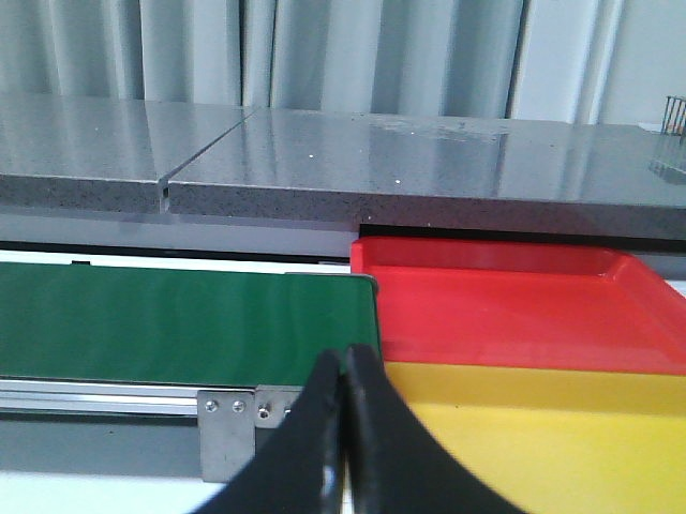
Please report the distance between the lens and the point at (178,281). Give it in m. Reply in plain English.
Seen from the camera, the point at (178,281) lies at a depth of 0.426 m.

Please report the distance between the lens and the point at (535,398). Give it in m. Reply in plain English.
Seen from the camera, the point at (535,398) lies at a depth of 0.397 m.

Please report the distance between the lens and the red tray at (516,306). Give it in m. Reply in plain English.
Seen from the camera, the red tray at (516,306) lies at a depth of 0.546 m.

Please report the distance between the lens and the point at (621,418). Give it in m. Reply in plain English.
Seen from the camera, the point at (621,418) lies at a depth of 0.392 m.

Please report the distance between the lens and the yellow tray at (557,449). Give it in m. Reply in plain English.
Seen from the camera, the yellow tray at (557,449) lies at a depth of 0.361 m.

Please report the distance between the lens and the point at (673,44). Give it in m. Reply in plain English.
Seen from the camera, the point at (673,44) lies at a depth of 1.128 m.

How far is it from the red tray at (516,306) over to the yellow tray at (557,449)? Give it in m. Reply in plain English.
The vector from the red tray at (516,306) to the yellow tray at (557,449) has a length of 0.202 m.

